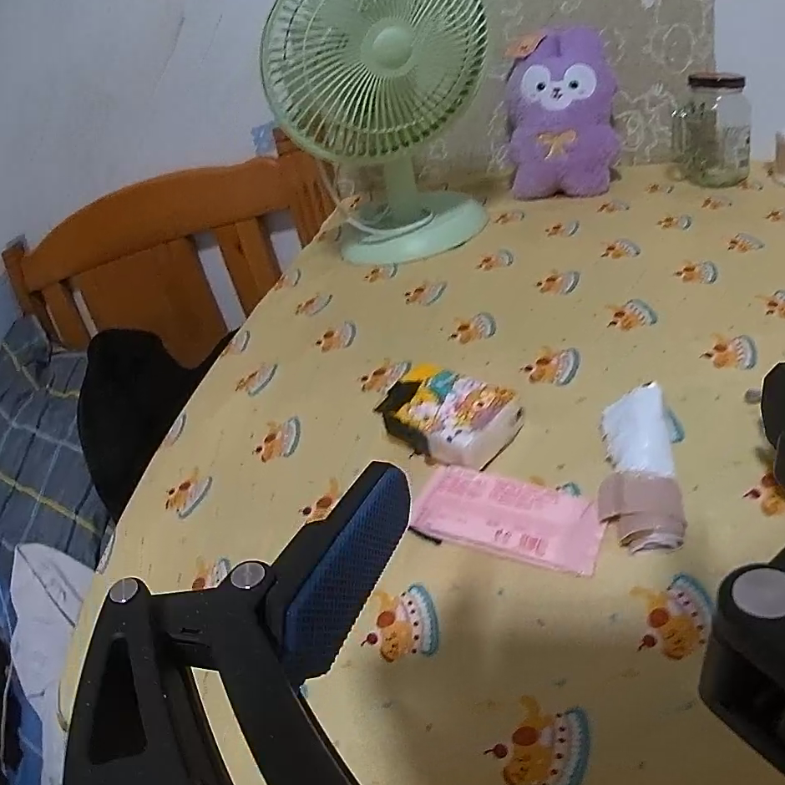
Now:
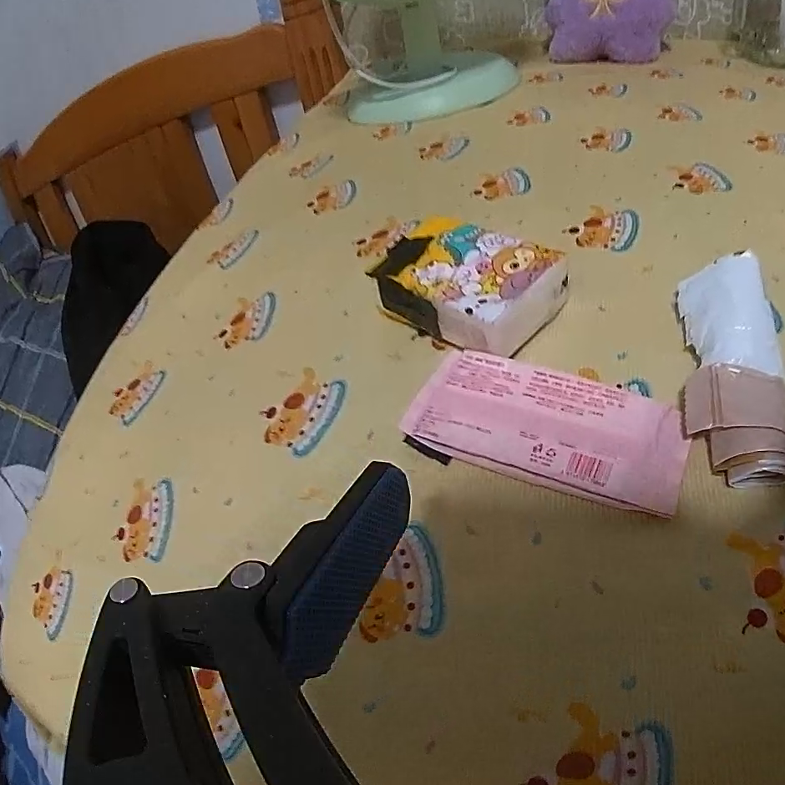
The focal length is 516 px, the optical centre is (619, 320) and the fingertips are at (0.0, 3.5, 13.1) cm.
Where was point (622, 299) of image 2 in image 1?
[562, 423]
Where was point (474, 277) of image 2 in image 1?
[452, 413]
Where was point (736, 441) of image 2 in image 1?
[634, 523]
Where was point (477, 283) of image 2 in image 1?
[454, 418]
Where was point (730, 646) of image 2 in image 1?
[630, 659]
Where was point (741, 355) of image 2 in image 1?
[640, 463]
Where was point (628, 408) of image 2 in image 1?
[561, 503]
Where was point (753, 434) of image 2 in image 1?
[647, 518]
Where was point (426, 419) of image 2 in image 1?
[423, 515]
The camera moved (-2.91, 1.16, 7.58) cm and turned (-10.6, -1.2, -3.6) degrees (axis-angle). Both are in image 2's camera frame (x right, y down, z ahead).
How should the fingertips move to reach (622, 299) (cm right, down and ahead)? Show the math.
In image 1: (562, 423)
Lens distortion: small
Without the rotation = (562, 423) rotated by (10.6, 1.2, 3.6) degrees = (571, 323)
Disparity in x = 571 − 622 = -51 px
Pixels from centre = 571 − 619 = -48 px
Depth = (focal length × move right − pixels from centre × move ahead) / disparity = (516 × (-2.91) − (-48) × 7.58) / (-51) = (-1501.56 − (-363.84)) / (-51) = -1137.72 / (-51) = 22.3 cm
Right of the camera = (x − centre x) × depth / focal length = (622 − 619) × 22.3 / 516 = 0.1 cm
Down from the camera = (y − centre y) × depth / focal length = (299 − 320) × 22.3 / 516 = -0.9 cm
Offset = (right, down, depth) − fingertips = (0.1, -0.9, 22.3) − (0.0, 3.5, 13.1) = (0.1, -4.4, 9.2) cm
Between the fingers? no
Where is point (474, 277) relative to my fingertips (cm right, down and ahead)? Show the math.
In image 1: (452, 413)
Lens distortion: too large to triangulate
Depth ≈ 19.4 cm
Right of the camera ≈ -5.6 cm
Down from the camera ≈ -1.7 cm
Offset = (right, down, depth) − fingertips = (-5.6, -1.7, 19.4) − (0.0, 3.5, 13.1) = (-5.6, -5.2, 6.3) cm
Between the fingers? no
